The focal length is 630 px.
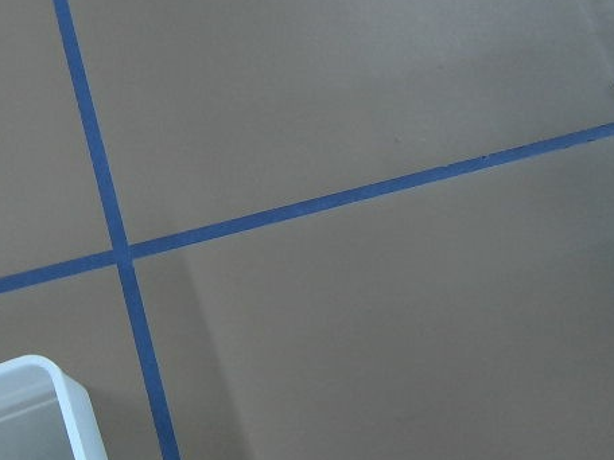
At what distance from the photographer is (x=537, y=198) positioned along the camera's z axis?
45.6 cm

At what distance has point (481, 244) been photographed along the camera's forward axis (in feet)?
1.45

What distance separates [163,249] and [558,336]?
274 millimetres

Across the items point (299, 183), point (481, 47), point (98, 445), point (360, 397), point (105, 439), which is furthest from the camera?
point (481, 47)

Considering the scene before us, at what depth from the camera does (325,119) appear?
44.8cm

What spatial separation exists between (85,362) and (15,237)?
0.09 m

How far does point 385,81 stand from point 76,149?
0.735ft

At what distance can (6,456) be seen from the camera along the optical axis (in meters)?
0.36

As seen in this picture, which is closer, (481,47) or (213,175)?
(213,175)

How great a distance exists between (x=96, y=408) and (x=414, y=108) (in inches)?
11.68

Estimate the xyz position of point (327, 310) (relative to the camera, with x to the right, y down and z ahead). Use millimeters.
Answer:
(14, 53, 415)

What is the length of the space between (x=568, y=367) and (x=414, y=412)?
0.11m

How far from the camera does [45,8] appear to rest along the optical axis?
439 millimetres

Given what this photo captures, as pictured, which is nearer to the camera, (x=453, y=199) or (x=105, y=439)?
(x=105, y=439)

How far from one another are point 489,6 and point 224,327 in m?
0.32

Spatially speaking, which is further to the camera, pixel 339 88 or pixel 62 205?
pixel 339 88

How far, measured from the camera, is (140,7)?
0.45 m

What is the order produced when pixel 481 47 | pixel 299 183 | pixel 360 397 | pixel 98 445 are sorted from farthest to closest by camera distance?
pixel 481 47 > pixel 299 183 > pixel 360 397 > pixel 98 445

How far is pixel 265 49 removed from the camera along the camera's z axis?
455 millimetres

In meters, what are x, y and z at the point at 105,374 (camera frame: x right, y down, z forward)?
(-0.124, 0.089, 0.386)

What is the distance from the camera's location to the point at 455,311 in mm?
426

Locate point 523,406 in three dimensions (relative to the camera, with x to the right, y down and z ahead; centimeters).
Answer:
(14.3, 11.7, 41.7)

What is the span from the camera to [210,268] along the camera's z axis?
41.1 cm
